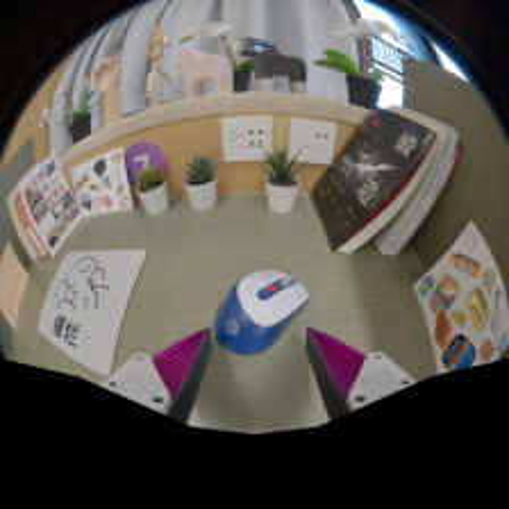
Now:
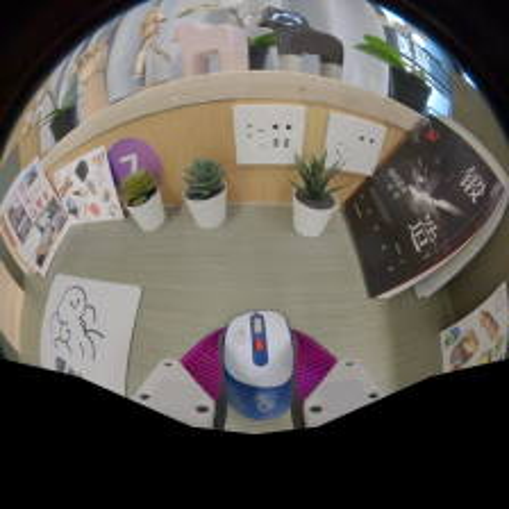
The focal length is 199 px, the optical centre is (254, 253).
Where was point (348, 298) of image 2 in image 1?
[313, 252]
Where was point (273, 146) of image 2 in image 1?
[250, 147]
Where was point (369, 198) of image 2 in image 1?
[328, 181]
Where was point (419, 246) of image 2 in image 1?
[365, 201]
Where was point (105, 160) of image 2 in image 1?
[122, 158]
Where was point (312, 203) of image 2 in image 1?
[280, 184]
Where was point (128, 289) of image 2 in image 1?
[135, 252]
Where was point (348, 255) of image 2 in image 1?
[313, 224]
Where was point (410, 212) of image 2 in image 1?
[357, 181]
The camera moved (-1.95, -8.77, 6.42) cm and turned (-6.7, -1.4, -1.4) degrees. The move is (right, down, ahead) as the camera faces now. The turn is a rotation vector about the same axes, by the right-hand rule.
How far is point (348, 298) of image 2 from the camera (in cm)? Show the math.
Match in image 1: (313, 252)
Lens distortion: too large to triangulate
Estimated depth: about 21.7 cm
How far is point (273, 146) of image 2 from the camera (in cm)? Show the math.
Match in image 1: (250, 147)
Lens distortion: too large to triangulate
Estimated depth: about 23.2 cm
